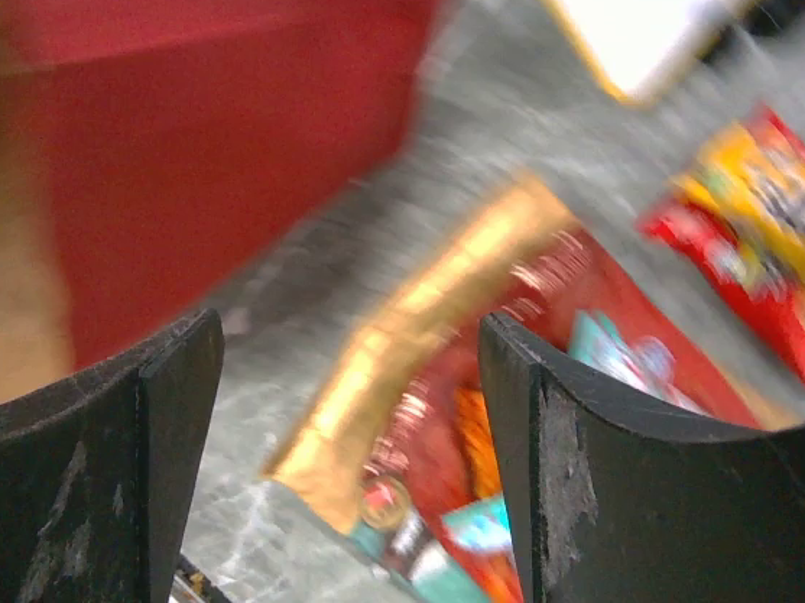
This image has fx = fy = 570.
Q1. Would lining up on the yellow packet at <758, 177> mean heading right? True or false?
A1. true

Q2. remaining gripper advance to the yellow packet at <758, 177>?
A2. 15.6 cm

